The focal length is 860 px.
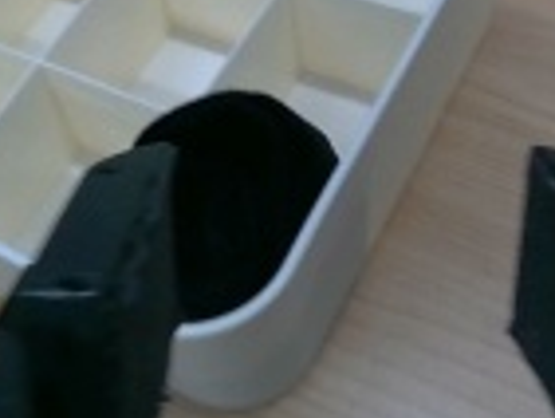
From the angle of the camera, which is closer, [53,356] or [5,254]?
[53,356]

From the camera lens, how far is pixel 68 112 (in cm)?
28.8

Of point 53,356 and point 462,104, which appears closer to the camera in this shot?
point 53,356

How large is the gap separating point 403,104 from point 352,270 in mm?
55

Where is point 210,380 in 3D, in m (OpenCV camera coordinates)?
(-0.017, 0.043, 0.222)

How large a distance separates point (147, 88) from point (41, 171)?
54 millimetres

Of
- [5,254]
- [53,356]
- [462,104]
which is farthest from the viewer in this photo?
[462,104]

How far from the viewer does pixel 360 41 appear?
0.28 metres

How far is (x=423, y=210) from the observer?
0.28m

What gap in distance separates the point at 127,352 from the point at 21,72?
0.23 metres

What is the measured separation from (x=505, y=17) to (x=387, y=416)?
0.16 meters

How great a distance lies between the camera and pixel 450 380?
253mm

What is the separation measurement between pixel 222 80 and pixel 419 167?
0.249 feet

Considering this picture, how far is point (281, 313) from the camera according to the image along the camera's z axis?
20.2cm

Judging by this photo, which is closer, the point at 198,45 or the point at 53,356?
the point at 53,356

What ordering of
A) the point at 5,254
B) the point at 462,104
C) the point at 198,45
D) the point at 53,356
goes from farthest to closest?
the point at 198,45 > the point at 462,104 > the point at 5,254 > the point at 53,356

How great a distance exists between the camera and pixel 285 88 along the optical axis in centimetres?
30.4

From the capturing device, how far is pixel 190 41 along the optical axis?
0.33m

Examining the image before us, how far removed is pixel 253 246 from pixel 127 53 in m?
0.13

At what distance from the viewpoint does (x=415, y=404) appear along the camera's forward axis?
25.1 centimetres

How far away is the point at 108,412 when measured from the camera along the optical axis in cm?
7.3

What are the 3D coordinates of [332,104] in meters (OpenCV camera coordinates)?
(0.020, -0.038, 0.305)

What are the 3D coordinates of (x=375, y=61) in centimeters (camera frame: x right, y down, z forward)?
(3.3, -5.0, 28.8)
